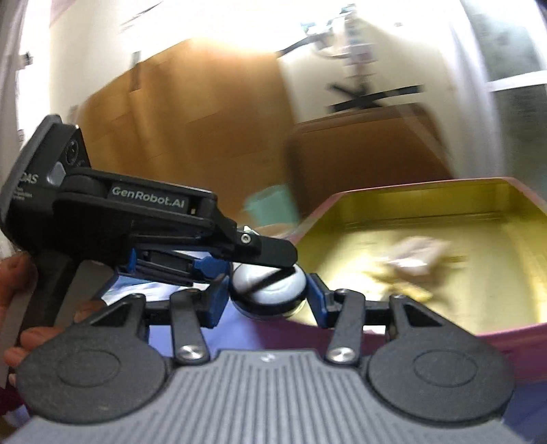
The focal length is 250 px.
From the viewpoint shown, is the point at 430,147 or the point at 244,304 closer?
the point at 244,304

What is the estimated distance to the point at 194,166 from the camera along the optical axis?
2.083 ft

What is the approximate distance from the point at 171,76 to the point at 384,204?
1.955ft

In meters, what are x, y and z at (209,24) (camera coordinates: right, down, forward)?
(-0.144, -0.500, 0.504)

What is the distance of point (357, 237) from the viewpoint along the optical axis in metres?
0.394

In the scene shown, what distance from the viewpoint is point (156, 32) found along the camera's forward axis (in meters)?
0.533

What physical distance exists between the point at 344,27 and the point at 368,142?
268 mm

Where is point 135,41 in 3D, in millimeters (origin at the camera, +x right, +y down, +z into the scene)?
(-392, -535, 551)

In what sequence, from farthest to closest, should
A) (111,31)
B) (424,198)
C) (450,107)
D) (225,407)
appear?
1. (111,31)
2. (450,107)
3. (424,198)
4. (225,407)

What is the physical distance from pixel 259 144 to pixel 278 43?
0.839 feet

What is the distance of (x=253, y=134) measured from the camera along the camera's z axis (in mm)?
578

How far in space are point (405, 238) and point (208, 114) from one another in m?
0.513

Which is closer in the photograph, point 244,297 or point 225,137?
point 244,297

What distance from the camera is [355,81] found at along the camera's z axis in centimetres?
49.3

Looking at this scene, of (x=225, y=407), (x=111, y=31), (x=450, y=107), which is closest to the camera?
(x=225, y=407)

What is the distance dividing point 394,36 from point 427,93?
0.162 m

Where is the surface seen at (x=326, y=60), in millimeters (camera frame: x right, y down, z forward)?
(139, -365, 491)

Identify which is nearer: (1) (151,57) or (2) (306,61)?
(2) (306,61)

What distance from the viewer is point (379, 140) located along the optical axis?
0.490 metres

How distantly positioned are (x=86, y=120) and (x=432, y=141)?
100.3 cm

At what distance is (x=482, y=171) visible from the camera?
452 mm

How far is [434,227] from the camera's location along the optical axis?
339 mm

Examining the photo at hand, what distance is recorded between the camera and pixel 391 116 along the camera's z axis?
47.6cm
